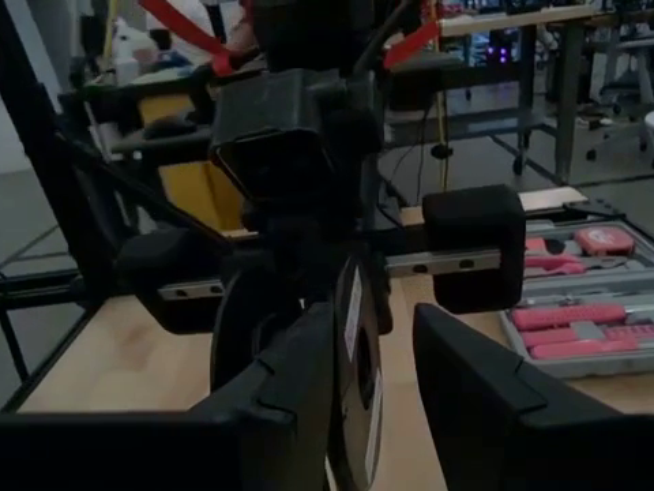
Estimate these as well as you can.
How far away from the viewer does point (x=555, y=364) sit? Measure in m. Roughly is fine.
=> Approx. 0.37 m.
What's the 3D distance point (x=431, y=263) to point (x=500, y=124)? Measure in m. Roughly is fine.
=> Approx. 2.86 m.
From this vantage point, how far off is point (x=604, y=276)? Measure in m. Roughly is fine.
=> Approx. 0.47 m.
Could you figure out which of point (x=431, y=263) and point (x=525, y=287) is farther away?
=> Point (x=525, y=287).
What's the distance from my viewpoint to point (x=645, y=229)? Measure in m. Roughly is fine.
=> Approx. 0.55 m.
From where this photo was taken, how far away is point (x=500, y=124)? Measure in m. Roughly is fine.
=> Approx. 2.74 m.
